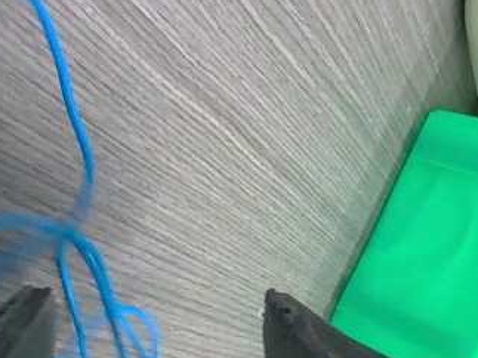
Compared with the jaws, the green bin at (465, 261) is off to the right.
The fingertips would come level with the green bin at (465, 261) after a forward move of 86 mm.
